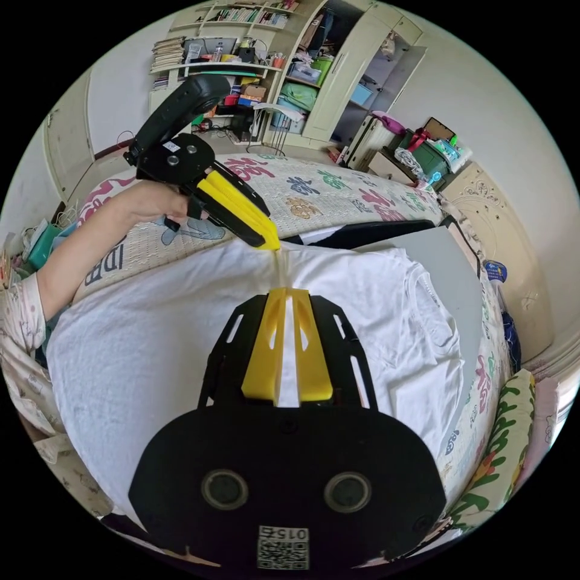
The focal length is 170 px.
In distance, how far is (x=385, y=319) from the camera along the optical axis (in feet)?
1.313

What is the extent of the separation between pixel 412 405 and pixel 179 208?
0.664 m

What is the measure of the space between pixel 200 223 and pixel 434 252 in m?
1.130

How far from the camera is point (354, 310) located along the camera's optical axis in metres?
0.381

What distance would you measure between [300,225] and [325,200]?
0.762ft

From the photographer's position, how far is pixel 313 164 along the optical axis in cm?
76.5

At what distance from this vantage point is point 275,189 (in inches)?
21.53

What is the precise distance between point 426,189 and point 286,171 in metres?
2.430

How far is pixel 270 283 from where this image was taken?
0.348 meters

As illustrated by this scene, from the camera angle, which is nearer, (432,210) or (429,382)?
(429,382)

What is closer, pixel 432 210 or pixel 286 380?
pixel 286 380

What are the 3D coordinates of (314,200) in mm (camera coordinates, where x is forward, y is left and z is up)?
(578, -101, 344)

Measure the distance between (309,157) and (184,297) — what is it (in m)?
3.716

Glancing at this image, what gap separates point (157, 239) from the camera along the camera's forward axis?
34.7cm

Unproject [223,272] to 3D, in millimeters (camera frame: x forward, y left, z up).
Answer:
(337, 130, 44)

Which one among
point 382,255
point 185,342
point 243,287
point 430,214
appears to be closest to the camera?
point 185,342

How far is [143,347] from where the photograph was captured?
0.227m

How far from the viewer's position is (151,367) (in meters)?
0.218

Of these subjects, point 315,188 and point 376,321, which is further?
point 315,188

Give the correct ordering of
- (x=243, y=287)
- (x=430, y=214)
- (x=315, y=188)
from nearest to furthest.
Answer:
(x=243, y=287), (x=315, y=188), (x=430, y=214)

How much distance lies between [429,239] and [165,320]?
4.205ft

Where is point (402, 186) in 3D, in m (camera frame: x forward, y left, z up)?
(1.273, -1.147, 1.064)

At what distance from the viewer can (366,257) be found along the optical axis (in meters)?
0.448
